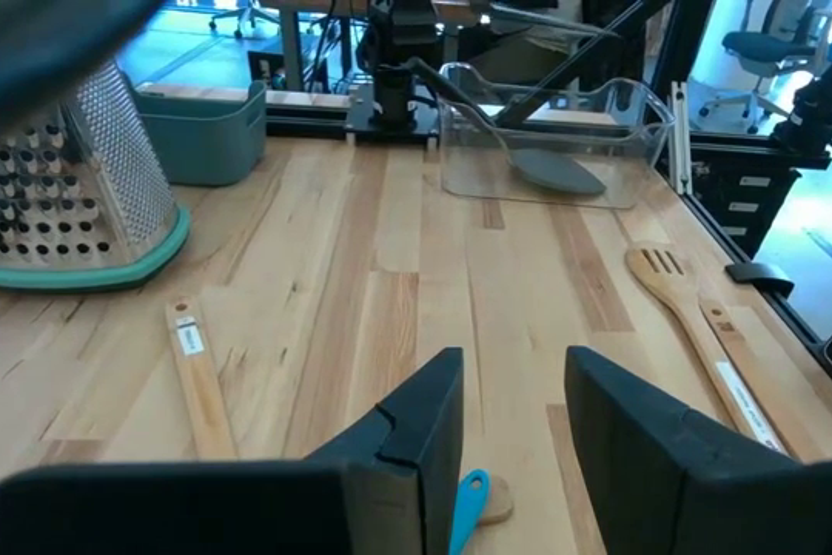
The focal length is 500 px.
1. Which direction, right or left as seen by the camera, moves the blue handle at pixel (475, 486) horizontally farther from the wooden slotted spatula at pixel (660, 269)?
Left
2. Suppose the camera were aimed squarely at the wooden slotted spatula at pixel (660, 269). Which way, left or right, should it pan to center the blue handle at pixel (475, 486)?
Left
